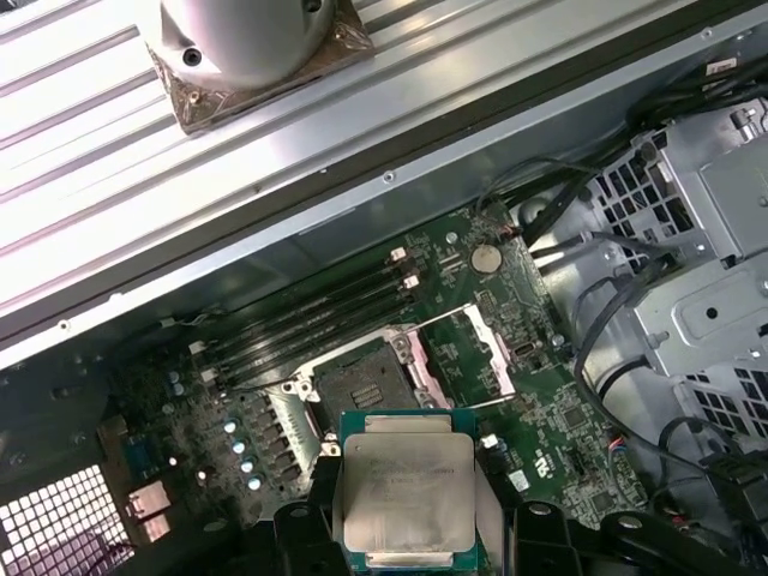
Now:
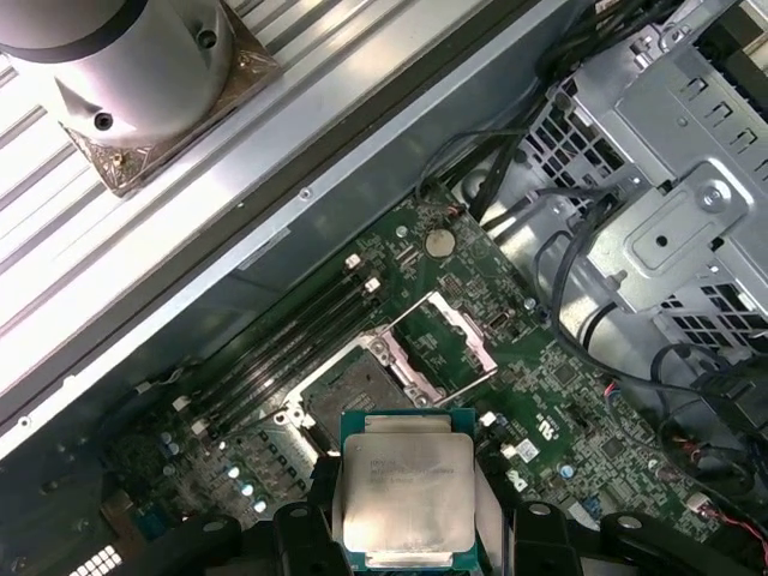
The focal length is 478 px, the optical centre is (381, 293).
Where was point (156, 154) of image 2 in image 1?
[232, 101]
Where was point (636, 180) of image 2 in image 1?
[701, 247]
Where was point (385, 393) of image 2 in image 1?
[395, 389]
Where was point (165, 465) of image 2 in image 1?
[165, 402]
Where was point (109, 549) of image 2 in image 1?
[96, 468]
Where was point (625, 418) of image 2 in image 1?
[622, 476]
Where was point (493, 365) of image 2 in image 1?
[511, 390]
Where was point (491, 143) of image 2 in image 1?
[560, 174]
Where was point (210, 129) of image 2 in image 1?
[290, 90]
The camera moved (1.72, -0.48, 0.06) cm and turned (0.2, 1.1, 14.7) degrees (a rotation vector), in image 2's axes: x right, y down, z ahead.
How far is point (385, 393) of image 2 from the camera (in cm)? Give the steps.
Same point in image 1: (395, 389)
Lens distortion: small
Without the rotation = (395, 389) rotated by (-0.2, -1.1, -14.7) degrees = (410, 385)
Disparity in x = 410 - 385 = 25 px
Pixels from centre = 410 - 381 = 29 px
Depth = (focal length * move right - pixels from centre * move ahead) / disparity = (478 * 1.72 - 29 * 0.06) / 25 = (822.16 - 1.74) / 25 = 820.42 / 25 = 32.8 cm
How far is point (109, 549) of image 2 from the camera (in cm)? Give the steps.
Same point in image 1: (96, 468)
Lens distortion: small
Without the rotation = (96, 468) rotated by (-0.2, -1.1, -14.7) degrees = (138, 540)
Disparity in x = 138 - 109 = 29 px
Pixels from centre = 138 - 381 = -243 px
Depth = (focal length * move right - pixels from centre * move ahead) / disparity = (478 * 1.72 - (-243) * 0.06) / 29 = (822.16 - (-14.58)) / 29 = 836.74 / 29 = 28.9 cm
